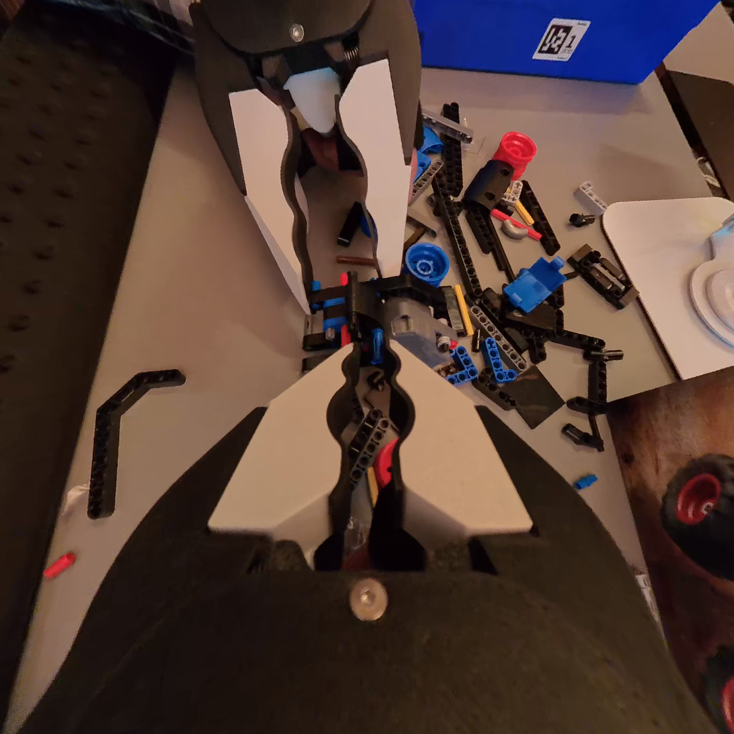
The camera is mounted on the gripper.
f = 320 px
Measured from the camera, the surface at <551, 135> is 31.4 centimeters away.
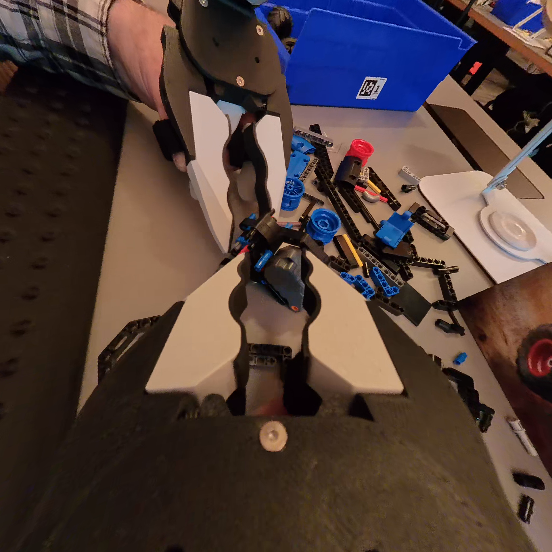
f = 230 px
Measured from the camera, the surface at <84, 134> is 21.3 centimeters away.
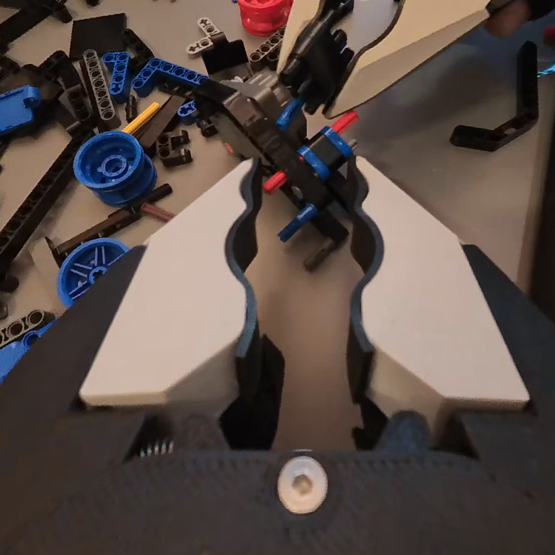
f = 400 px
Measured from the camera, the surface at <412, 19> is 11.8 centimeters away.
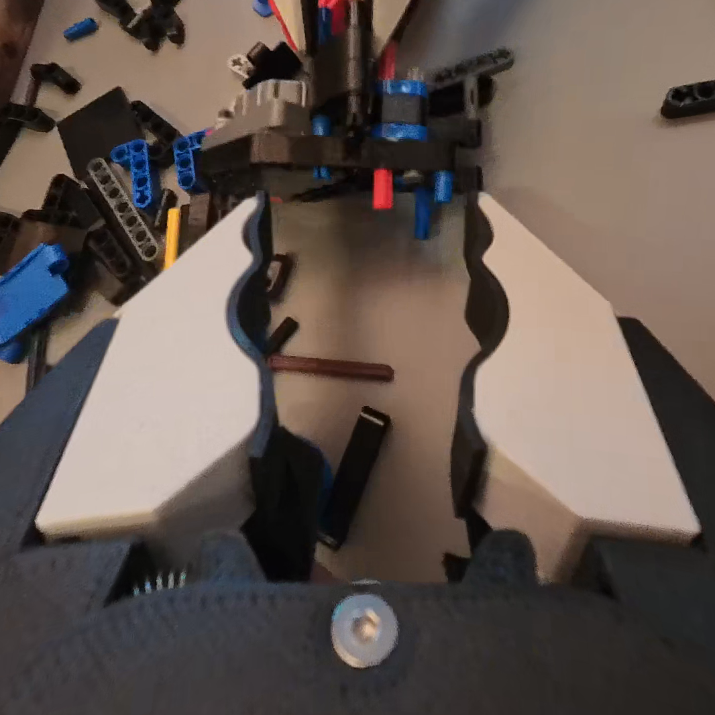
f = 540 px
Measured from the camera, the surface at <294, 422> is 17.7 centimeters away.
